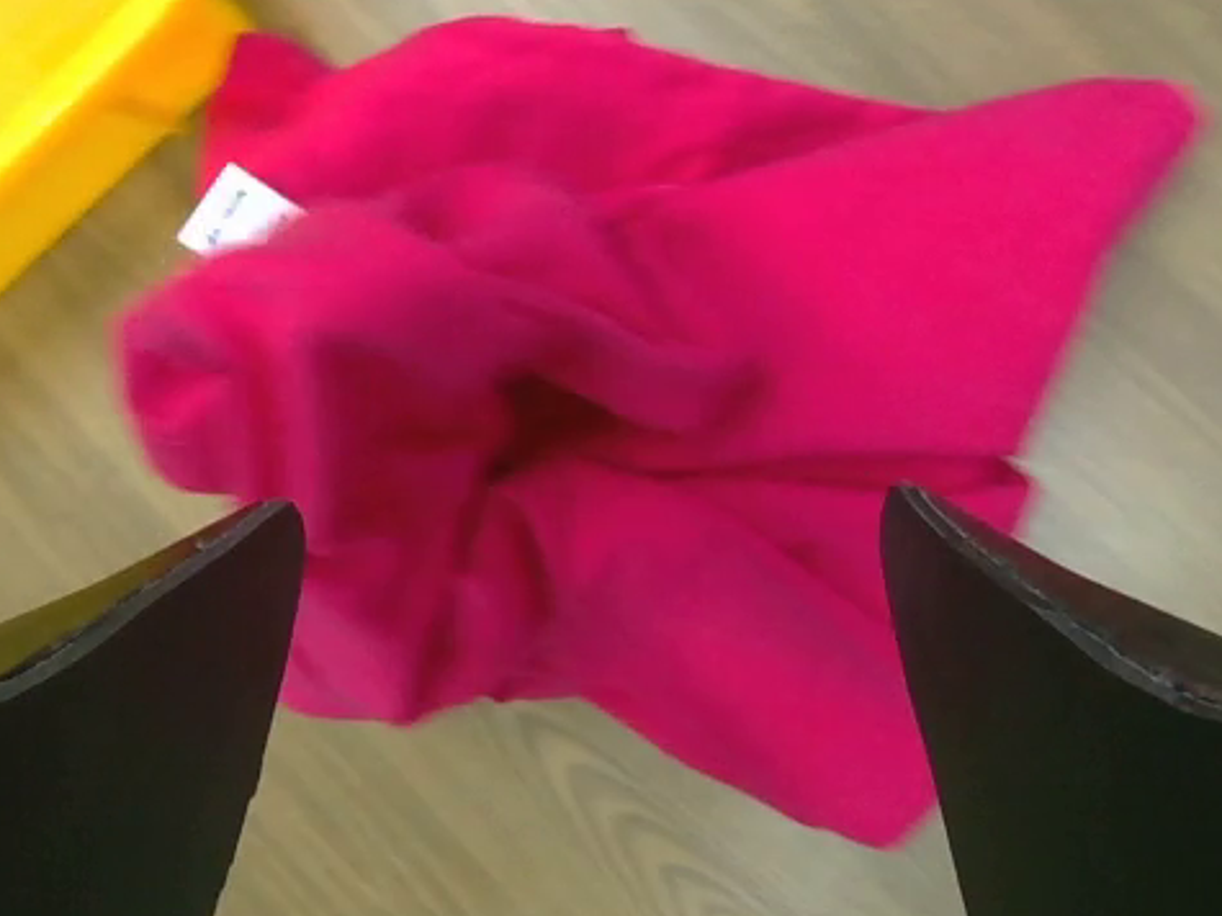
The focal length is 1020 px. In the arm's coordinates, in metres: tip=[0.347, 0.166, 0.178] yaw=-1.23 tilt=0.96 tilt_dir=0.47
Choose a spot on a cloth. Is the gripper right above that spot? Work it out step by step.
Cloth: pixel (592, 358)
Going straight down, the gripper lands at: (676, 489)
Error right in the image ≈ -0.012 m
Error up in the image ≈ 0.029 m
Image right, in the arm's axes = (cos(yaw), sin(yaw)) = (cos(-1.23), sin(-1.23)) = (0.334, -0.942)
Image up, in the arm's axes = (-sin(yaw), cos(yaw)) = (0.942, 0.334)
Move = error right × image right + error up × image up = -0.012 × (0.334, -0.942) + 0.029 × (0.942, 0.334) = (0.023, 0.021) m
New position = tip + move = (0.347, 0.166) + (0.023, 0.021) = (0.370, 0.187) m
Length of the move = √(0.023² + 0.021²) = 0.031 m
Lined up (within 0.02 m)? 0.031 ≥ 0.02, so no
